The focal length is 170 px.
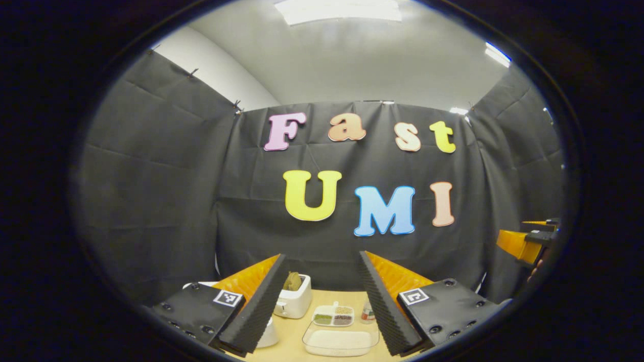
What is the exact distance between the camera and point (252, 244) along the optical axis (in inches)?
36.84

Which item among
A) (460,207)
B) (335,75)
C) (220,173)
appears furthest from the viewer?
(335,75)

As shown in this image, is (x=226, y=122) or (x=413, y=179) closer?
(x=413, y=179)

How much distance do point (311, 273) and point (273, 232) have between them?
1.260 ft

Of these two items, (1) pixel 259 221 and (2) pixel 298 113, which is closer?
(1) pixel 259 221

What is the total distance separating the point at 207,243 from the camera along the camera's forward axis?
0.853 meters

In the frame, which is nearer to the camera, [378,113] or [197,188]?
[197,188]

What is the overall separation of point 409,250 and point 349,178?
62.7 centimetres

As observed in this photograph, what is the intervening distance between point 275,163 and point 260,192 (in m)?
0.240

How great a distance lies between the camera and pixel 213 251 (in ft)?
2.894

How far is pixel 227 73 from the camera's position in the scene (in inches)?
57.87

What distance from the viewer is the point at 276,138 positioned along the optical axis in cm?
112.8

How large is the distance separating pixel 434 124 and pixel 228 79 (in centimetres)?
243.6

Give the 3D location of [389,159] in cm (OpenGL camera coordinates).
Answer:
(43.2, 15.6, -96.9)

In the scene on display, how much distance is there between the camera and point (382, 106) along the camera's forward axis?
1.085m

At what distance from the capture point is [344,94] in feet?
8.125

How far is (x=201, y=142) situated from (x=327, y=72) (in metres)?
2.140

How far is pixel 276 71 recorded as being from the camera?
195.3cm

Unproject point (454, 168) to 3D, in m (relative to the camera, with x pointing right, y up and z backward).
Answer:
(0.924, 0.101, -0.864)

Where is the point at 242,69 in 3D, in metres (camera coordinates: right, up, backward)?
(-1.237, 1.970, -1.714)

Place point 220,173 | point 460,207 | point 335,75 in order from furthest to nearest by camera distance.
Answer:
point 335,75, point 220,173, point 460,207

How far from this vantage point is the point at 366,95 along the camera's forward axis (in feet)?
7.885

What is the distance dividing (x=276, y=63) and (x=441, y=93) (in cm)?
274.1
